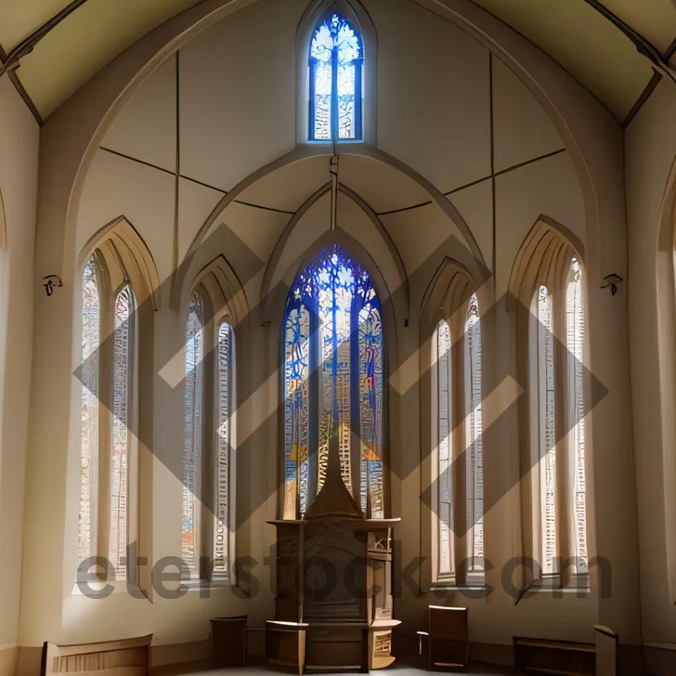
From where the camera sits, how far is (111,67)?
10828 millimetres

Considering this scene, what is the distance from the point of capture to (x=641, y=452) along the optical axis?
9912 mm

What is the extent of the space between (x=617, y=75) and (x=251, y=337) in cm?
512

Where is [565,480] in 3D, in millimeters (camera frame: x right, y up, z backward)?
(2313, -1448, -11087)

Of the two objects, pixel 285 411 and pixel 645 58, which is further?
pixel 285 411

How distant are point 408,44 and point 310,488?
5101 mm

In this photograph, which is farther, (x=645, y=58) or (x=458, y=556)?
(x=458, y=556)

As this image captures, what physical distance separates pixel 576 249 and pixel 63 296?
16.1 ft

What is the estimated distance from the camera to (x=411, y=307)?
42.7ft

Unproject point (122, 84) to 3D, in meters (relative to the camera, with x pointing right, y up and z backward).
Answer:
(-2.08, 2.44, -10.74)

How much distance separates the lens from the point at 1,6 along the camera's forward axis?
29.6ft

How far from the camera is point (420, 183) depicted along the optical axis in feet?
39.5

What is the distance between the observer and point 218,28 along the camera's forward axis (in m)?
11.8

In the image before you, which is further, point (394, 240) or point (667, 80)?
point (394, 240)

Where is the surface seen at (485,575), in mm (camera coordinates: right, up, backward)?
(1558, -2512, -11515)

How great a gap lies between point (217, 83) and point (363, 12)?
1.83 metres

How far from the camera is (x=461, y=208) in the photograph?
12.1 m

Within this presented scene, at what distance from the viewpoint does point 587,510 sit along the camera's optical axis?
10.5 metres

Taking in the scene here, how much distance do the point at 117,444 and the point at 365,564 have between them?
2.80 meters

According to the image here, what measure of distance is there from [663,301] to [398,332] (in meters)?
3.98

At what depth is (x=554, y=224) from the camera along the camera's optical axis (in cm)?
1099
